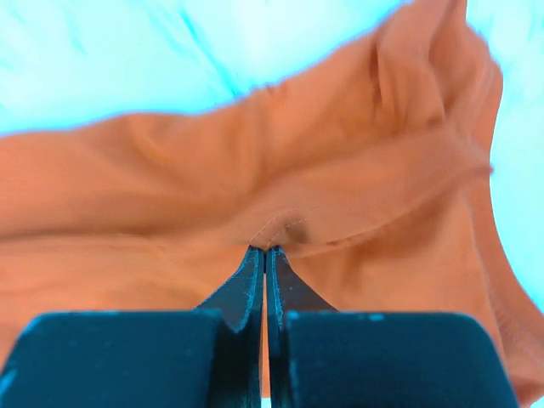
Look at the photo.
Should the hand be moved left or right to match up with the orange cloth @ (x=352, y=165)? Return JSON. Answer: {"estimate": "right"}
how far forward must the claw go to be level with the orange cloth @ (x=352, y=165)
Answer in centimeters. Return JSON. Answer: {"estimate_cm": 6.5}
